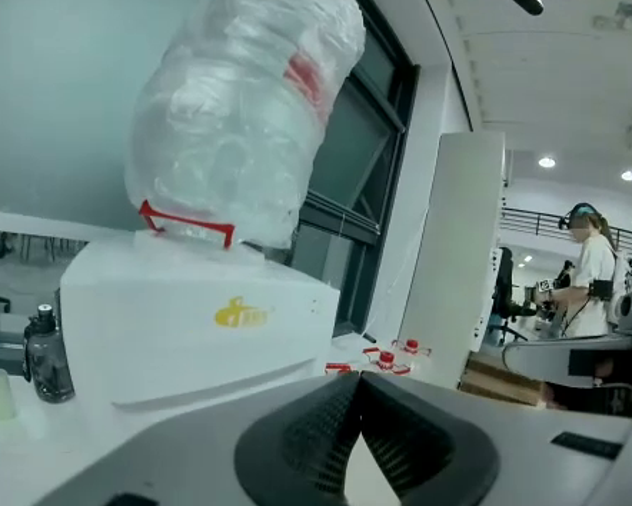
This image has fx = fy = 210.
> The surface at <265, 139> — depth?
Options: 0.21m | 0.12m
0.21m
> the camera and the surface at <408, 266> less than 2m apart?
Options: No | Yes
Yes
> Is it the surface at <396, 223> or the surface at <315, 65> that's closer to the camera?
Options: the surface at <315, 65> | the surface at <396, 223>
the surface at <315, 65>
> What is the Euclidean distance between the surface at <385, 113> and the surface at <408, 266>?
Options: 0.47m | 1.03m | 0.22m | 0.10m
1.03m
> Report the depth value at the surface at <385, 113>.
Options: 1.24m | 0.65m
1.24m
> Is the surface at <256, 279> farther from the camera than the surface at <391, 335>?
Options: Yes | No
No
